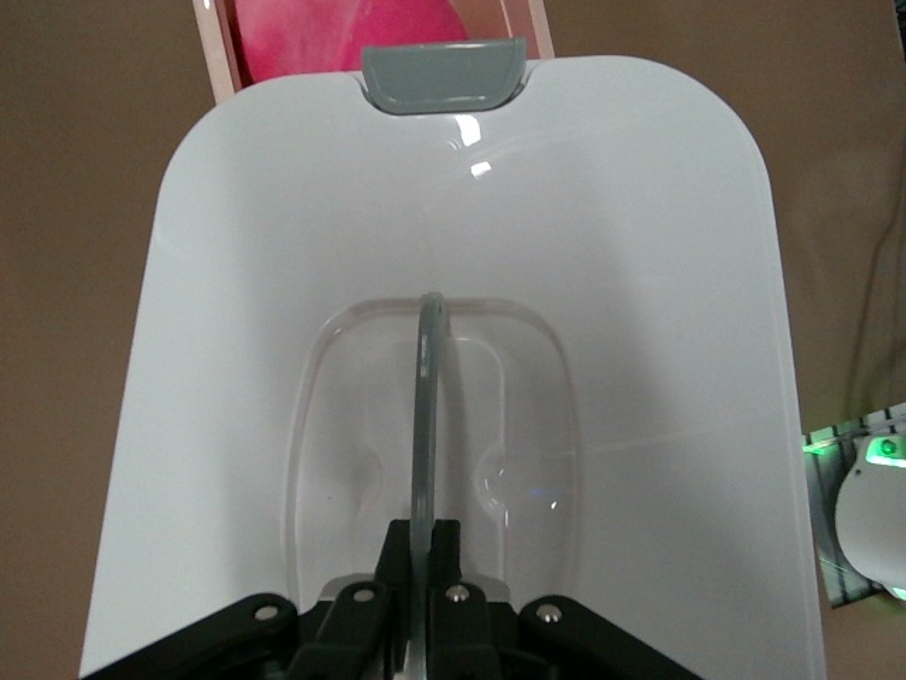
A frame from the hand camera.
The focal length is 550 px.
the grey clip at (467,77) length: 0.057 metres
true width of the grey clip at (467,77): 0.024 metres
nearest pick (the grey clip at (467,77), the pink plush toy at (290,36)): the grey clip
